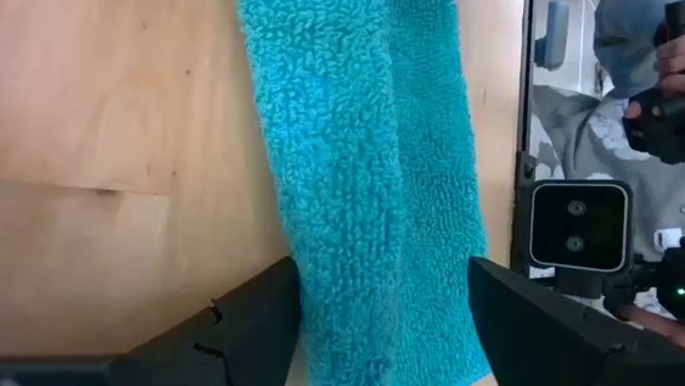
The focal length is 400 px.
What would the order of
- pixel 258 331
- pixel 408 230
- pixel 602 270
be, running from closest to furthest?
pixel 258 331 → pixel 408 230 → pixel 602 270

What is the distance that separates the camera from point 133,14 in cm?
7.1

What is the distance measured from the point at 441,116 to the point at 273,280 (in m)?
0.081

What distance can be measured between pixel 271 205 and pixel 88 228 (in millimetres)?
36

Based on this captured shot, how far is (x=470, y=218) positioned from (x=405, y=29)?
66 millimetres

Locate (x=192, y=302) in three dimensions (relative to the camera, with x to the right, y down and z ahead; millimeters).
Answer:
(-31, 22, 80)

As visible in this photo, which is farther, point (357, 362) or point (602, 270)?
point (602, 270)

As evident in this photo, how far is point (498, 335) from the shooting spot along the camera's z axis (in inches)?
3.27

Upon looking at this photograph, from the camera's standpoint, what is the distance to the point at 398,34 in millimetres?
121

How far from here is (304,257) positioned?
86 mm

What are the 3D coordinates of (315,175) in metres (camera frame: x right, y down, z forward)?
(-0.006, -0.004, 0.086)

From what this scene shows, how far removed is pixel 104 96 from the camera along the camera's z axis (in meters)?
0.068

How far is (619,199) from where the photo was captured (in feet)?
0.600

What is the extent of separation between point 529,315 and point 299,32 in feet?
0.241

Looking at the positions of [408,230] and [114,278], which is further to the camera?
[408,230]

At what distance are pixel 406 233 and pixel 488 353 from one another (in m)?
0.043

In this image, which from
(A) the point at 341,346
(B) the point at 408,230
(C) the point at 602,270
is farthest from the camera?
(C) the point at 602,270

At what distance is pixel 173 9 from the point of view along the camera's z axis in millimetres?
76

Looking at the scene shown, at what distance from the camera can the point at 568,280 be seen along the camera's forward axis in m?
0.195

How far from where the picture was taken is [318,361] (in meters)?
0.088

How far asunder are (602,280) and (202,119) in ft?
0.638

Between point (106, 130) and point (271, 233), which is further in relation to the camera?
point (271, 233)

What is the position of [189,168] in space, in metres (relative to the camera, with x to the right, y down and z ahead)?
(-0.031, -0.005, 0.079)
